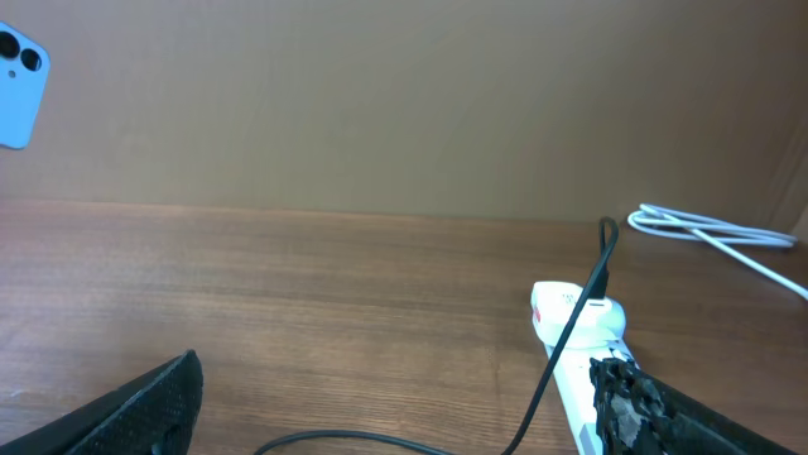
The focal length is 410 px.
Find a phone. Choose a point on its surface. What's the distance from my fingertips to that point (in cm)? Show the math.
Where the fingertips would meet: pixel (399, 376), depth ~ 9.5 cm
Phone: pixel (23, 56), depth ~ 24.9 cm
Forward = object depth - fingertip depth = 24.9 - 9.5 = 15.4 cm
Right of the fingertips ~ -23.0 cm
Down from the fingertips ~ -13.9 cm
Straight-line distance = sqrt(forward**2 + right**2 + down**2) = sqrt(15.4**2 + (-23.0)**2 + (-13.9)**2) = 31.0 cm
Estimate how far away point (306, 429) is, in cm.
29.6
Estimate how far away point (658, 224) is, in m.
0.61
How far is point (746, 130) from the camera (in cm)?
56.6
